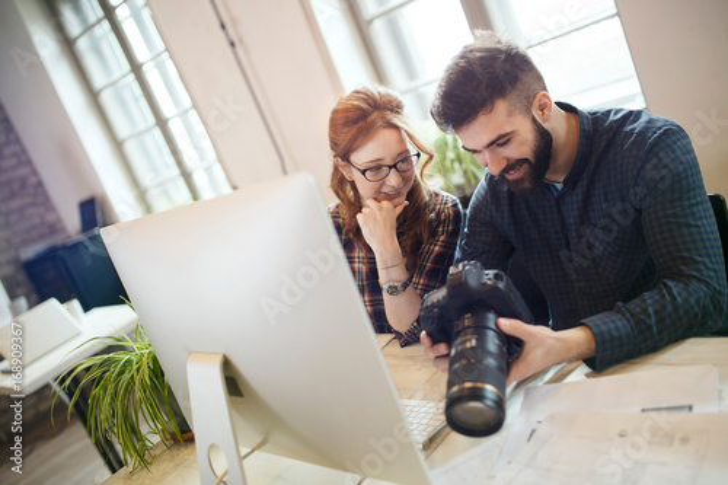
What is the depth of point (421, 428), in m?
0.960
